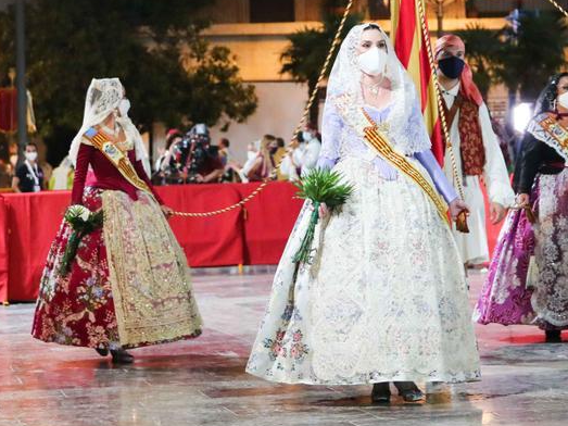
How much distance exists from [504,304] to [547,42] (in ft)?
94.3

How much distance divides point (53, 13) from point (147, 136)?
5.01 meters

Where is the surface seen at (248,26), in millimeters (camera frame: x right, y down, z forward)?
(-940, -4882, 45476)

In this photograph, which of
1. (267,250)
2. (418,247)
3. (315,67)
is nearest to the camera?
(418,247)

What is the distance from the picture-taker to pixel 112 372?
10494 millimetres

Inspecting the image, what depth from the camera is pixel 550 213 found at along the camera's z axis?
11.0 m

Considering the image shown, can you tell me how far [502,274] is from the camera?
1110 centimetres

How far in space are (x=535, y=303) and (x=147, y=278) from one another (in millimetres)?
2476

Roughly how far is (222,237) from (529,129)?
30.5 feet

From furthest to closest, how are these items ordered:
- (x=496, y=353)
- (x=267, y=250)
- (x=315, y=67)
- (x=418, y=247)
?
(x=315, y=67)
(x=267, y=250)
(x=496, y=353)
(x=418, y=247)

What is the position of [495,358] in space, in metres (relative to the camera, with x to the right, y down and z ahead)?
(1.27, 0.87, 10.36)

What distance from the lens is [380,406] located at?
8378 millimetres

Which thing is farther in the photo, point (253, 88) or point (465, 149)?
point (253, 88)

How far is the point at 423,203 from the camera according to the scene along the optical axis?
8.39 meters

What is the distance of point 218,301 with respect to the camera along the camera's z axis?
15.7 meters

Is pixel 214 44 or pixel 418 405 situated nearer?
pixel 418 405

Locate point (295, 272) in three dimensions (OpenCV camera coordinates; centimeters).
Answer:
(6, 29, 863)

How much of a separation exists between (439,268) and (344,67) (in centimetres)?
112

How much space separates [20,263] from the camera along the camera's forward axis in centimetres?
1659

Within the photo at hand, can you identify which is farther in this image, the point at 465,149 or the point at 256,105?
the point at 256,105

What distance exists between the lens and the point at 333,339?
27.3 ft

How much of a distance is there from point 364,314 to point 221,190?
11290 mm

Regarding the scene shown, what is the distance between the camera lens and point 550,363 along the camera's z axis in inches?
393
